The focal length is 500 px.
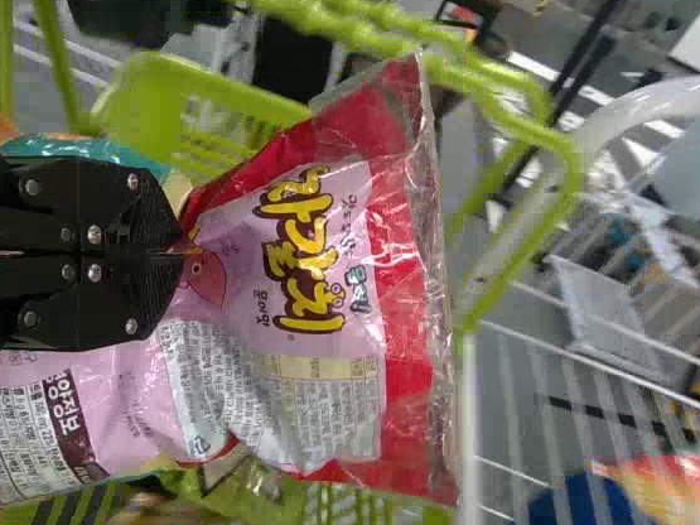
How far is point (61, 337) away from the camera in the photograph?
11.8 centimetres

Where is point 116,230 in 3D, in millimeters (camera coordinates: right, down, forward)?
(-65, -9, 137)

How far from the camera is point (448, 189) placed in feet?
8.907

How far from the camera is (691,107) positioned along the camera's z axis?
0.790 feet

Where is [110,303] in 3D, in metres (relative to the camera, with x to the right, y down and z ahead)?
(-0.064, 0.011, 0.133)

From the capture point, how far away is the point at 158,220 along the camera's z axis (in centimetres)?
15.5

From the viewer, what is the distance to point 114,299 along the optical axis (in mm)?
135

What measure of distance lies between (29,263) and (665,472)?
14.31 inches

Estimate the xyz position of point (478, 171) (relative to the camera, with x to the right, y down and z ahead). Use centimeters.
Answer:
(76.4, -54.7, 295.1)

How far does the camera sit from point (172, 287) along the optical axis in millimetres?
158

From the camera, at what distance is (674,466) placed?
317 millimetres

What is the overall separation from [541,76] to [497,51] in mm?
3455

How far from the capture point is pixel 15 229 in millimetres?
105

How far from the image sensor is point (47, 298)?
116 millimetres
